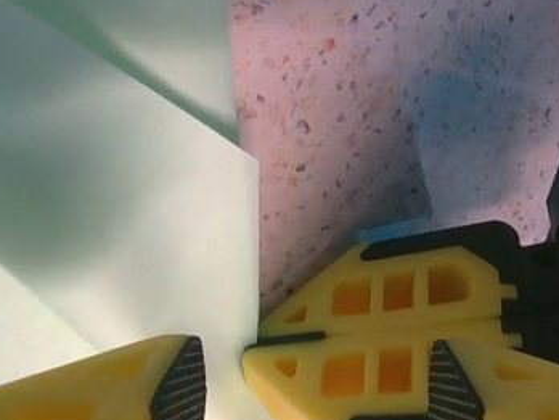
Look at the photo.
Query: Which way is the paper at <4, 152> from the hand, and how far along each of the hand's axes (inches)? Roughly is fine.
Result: 2 inches left, then 1 inch up, then 1 inch forward.
